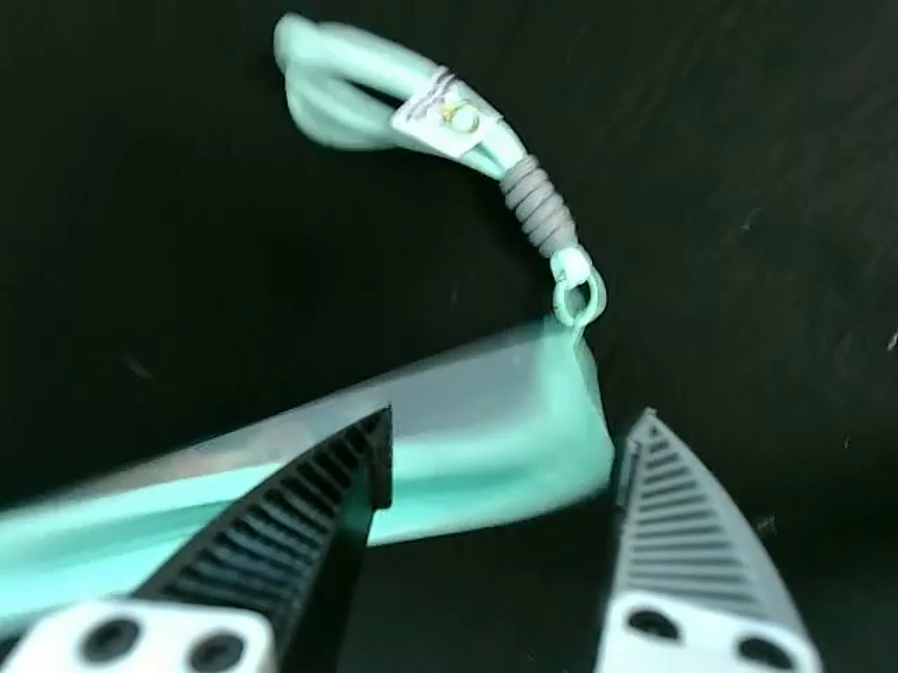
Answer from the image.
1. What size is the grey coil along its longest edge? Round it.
3 cm
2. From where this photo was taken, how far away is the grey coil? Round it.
22 cm
